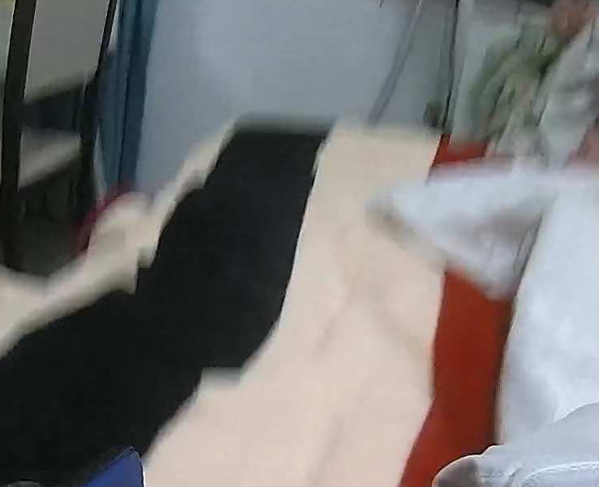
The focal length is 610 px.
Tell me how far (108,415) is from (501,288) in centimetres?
27.2

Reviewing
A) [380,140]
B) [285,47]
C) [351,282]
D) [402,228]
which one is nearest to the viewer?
[351,282]

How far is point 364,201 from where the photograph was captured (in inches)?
19.52

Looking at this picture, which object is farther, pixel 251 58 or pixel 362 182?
pixel 251 58

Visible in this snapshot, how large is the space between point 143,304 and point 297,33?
154.8cm

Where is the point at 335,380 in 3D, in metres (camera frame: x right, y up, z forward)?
(0.018, -0.068, 0.298)

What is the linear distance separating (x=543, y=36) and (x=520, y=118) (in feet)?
0.729

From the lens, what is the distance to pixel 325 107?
1756 mm

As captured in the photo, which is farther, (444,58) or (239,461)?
(444,58)

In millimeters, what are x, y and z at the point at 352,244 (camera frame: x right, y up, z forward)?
(38, -1, 429)

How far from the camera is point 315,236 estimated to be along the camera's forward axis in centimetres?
42.9

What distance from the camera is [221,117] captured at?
184.3 cm

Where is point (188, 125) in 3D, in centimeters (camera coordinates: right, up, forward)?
(-34.8, 37.7, 187.6)

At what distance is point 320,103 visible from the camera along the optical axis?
175.5cm

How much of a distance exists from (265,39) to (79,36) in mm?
655

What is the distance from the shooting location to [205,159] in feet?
1.654

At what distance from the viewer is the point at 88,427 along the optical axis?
0.749 feet

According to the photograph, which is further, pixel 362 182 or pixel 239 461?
pixel 362 182

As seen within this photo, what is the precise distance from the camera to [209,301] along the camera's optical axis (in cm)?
33.2

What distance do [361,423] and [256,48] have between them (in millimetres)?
1634

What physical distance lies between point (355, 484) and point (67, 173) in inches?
53.88

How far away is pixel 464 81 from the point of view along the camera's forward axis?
5.005 ft

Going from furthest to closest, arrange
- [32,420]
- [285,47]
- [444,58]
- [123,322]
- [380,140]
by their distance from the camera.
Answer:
[285,47] > [444,58] > [380,140] > [123,322] > [32,420]
